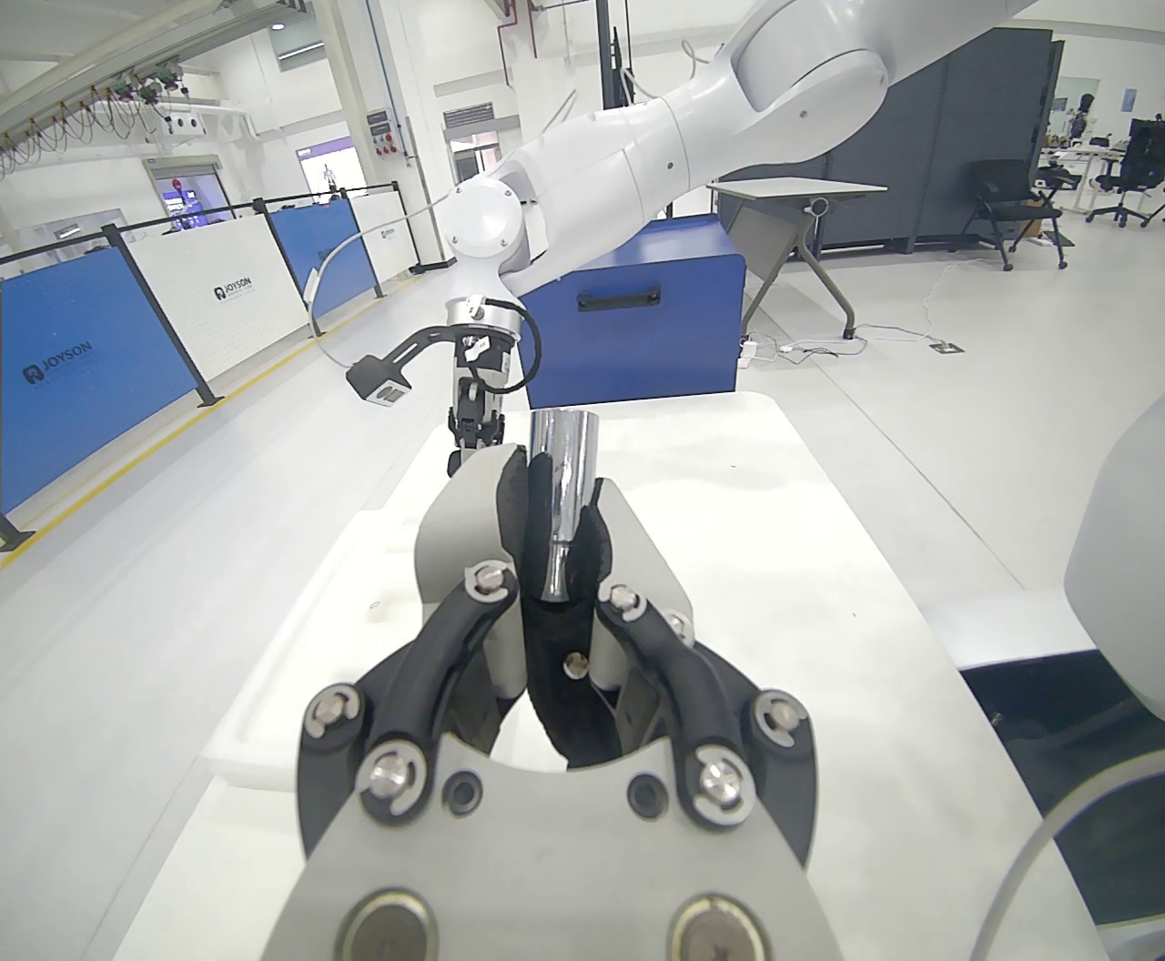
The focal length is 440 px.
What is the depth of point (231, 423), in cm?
266.9
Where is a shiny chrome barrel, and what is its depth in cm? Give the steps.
Pixel: (563, 492)
Endpoints: (564, 408), (564, 601)
Size in pixels = 601 - 408 = 193 px
Real size: about 5.5 cm
Depth = focal length * real size / size in pixels = 440 * 5.5 / 193 = 12.5 cm
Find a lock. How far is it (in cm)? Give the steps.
Pixel: (566, 455)
Endpoints: (564, 408), (564, 600)
Size in pixels = 600 - 408 = 192 px
Real size: about 5.4 cm
Depth = focal length * real size / size in pixels = 440 * 5.4 / 192 = 12.4 cm
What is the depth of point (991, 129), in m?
3.014
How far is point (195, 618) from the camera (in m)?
1.357
